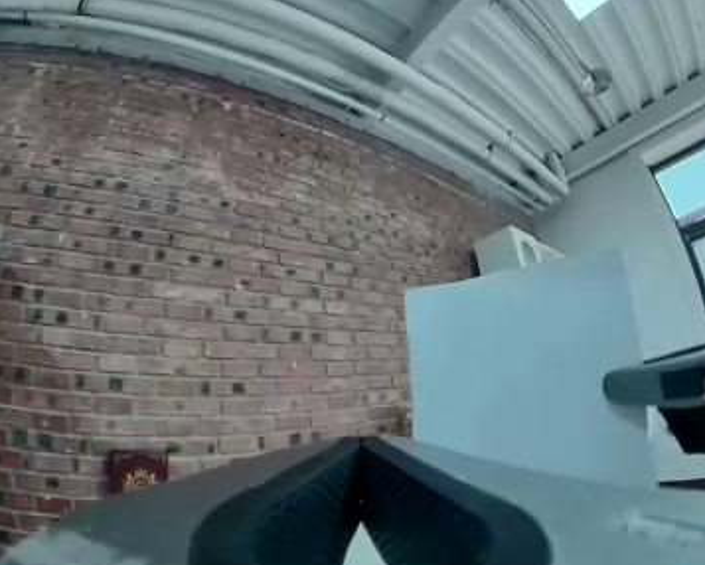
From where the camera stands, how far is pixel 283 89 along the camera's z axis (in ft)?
4.493

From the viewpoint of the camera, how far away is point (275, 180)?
1187 mm

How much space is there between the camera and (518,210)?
8.048ft

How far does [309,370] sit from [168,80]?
4.580ft

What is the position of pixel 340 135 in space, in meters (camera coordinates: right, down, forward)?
(-0.063, -0.794, 1.504)

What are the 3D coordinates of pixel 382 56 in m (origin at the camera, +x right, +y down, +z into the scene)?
(0.136, -1.035, 1.167)

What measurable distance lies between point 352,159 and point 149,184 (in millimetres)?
970

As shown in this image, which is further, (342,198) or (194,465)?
(342,198)

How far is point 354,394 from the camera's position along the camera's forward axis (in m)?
1.061

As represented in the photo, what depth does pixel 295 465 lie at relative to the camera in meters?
0.079

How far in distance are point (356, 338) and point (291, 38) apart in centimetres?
138.0

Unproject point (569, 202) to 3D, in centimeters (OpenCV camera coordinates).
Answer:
(193.7, -71.8, 227.1)

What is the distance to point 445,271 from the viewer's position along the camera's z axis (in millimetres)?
1566

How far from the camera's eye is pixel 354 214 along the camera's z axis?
1.353m

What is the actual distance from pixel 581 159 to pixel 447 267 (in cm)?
185.4

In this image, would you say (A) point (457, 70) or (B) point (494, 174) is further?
(B) point (494, 174)

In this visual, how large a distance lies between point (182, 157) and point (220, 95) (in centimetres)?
42.7

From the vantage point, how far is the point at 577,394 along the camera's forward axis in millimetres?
200

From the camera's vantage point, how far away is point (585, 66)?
1410mm

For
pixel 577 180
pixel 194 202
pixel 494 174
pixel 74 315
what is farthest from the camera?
pixel 577 180

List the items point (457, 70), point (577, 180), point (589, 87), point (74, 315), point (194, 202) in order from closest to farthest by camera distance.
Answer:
1. point (74, 315)
2. point (194, 202)
3. point (589, 87)
4. point (457, 70)
5. point (577, 180)

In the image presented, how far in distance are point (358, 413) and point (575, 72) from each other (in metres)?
2.449

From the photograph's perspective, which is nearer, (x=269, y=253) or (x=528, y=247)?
(x=269, y=253)
